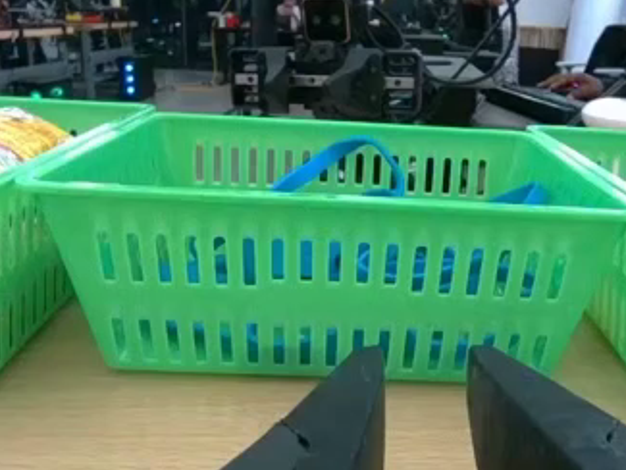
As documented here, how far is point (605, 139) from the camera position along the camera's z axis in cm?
25.8

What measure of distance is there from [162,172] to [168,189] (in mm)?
107

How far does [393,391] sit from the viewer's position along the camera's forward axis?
0.171 metres

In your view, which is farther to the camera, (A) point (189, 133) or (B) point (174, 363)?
(A) point (189, 133)

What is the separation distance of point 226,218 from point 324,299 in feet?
0.109

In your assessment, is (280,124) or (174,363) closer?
(174,363)

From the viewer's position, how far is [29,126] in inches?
8.60

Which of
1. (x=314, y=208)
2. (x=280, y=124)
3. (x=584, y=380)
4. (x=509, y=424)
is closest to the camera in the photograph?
(x=509, y=424)

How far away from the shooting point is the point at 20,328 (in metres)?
0.185

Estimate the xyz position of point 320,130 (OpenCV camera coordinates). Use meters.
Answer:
(0.004, -0.041, 0.249)

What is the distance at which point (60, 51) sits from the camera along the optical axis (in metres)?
5.098

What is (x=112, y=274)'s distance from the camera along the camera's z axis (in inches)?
6.43

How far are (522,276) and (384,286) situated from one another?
35 mm

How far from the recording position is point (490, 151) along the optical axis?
0.791ft

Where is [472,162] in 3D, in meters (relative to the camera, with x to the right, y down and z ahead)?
(0.064, -0.029, 0.244)

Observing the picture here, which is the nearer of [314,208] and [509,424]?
[509,424]

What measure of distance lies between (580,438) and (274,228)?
9.4 cm

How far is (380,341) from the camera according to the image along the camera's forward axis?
16.7 cm

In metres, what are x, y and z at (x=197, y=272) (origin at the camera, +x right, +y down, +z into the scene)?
(-0.029, 0.010, 0.161)

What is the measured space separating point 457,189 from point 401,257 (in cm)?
10.6

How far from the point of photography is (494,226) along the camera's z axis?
144 mm

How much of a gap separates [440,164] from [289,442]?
0.191 meters

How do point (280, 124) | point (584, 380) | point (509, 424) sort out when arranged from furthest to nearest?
point (280, 124)
point (584, 380)
point (509, 424)
